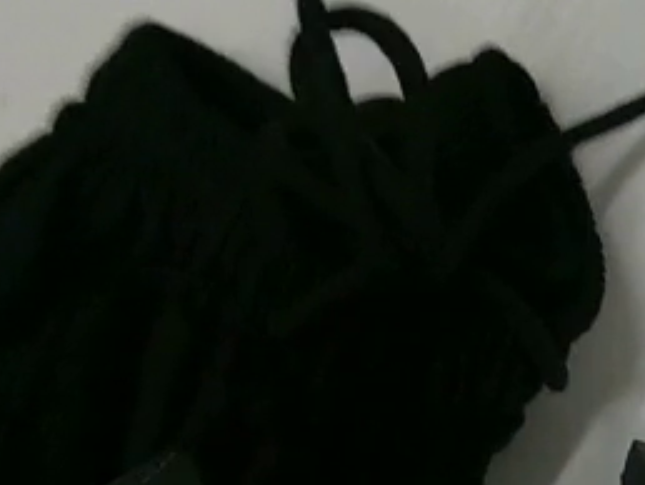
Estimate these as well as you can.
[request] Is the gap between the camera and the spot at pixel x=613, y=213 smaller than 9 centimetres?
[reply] No.
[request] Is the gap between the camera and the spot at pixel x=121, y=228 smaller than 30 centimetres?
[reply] Yes.
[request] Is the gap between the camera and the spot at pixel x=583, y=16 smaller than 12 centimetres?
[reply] No.
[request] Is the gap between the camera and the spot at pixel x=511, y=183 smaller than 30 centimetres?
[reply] Yes.
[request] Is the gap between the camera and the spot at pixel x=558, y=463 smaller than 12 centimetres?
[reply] No.
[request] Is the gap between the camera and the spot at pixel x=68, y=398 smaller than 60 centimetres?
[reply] Yes.
